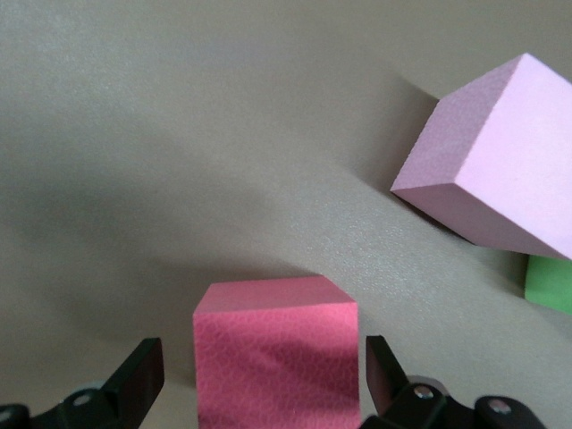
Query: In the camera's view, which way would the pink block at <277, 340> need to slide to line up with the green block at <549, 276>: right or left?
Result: right
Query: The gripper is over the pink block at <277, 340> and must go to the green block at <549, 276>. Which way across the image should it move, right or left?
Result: right
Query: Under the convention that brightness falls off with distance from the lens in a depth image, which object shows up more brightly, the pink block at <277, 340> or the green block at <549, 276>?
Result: the pink block
